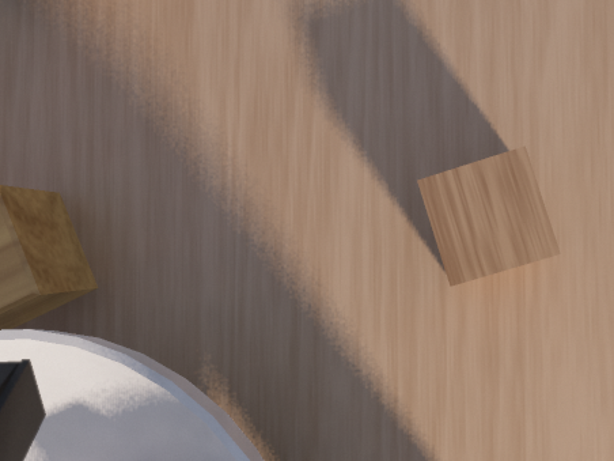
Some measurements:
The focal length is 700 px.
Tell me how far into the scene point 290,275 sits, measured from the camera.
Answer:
264 millimeters
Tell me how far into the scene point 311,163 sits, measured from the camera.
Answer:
263 millimeters
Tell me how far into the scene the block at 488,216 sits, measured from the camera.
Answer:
215 millimeters
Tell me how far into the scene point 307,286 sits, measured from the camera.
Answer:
263 millimeters
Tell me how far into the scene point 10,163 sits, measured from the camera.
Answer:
290 millimeters
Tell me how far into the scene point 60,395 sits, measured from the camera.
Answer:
266 millimeters
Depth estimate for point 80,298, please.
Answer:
282 millimeters
